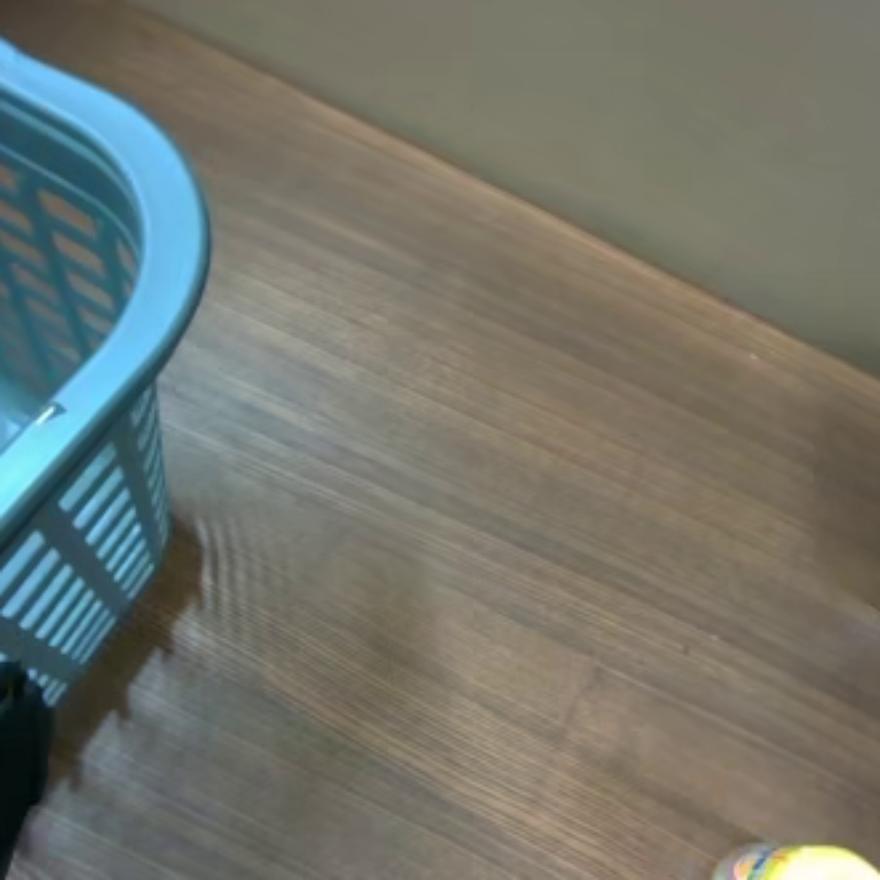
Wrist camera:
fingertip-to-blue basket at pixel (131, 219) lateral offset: 11 centimetres left
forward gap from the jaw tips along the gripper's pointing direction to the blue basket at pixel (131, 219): 20 centimetres
